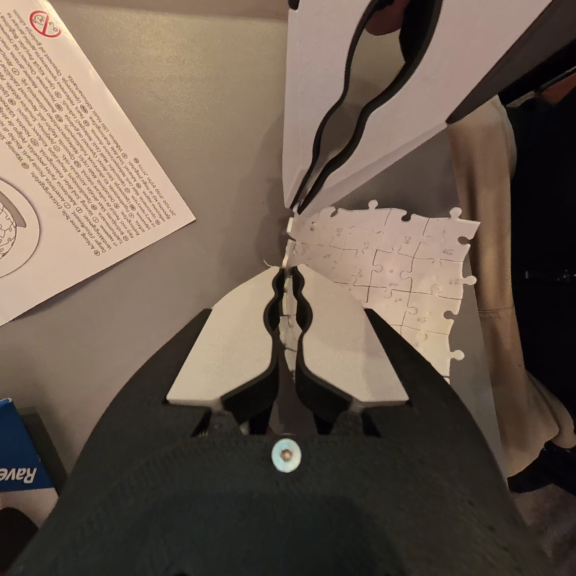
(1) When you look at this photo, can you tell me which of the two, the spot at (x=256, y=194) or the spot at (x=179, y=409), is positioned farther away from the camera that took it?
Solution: spot at (x=256, y=194)
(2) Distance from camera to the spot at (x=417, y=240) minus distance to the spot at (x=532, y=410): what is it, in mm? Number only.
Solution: -110
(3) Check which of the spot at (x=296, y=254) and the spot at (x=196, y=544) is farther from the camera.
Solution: spot at (x=296, y=254)
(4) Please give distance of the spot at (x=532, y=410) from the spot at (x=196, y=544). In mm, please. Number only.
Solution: 375
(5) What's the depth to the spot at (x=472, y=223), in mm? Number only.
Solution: 136
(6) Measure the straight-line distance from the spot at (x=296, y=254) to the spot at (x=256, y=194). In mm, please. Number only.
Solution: 47
